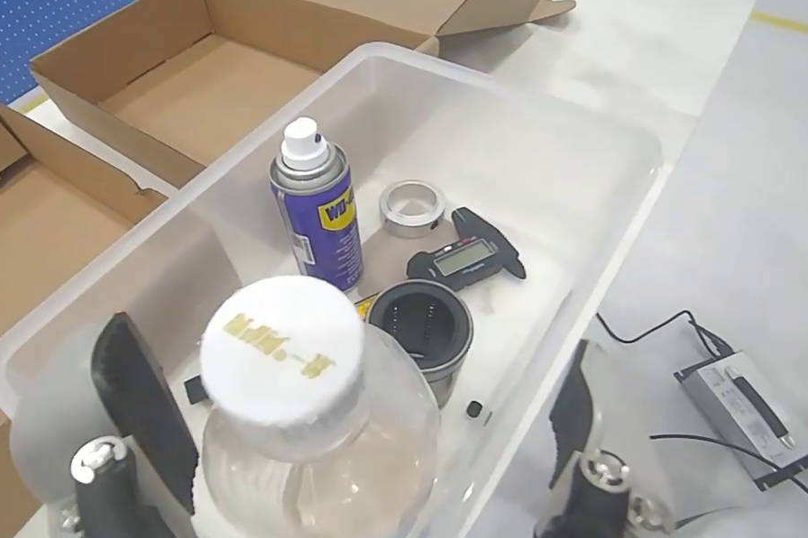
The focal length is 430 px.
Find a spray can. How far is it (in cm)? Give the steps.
Location: (312, 186)
Edges: (281, 211), (353, 198)
Size in pixels = √((353 − 281)² + (211 − 198)²) = 73 px
True size ≈ 4.0 cm
Depth = focal length × true size ÷ size in pixels = 430 × 4.0 ÷ 73 = 23.6 cm
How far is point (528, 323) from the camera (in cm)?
28.1
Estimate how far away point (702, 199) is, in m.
1.28
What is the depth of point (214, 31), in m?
0.51
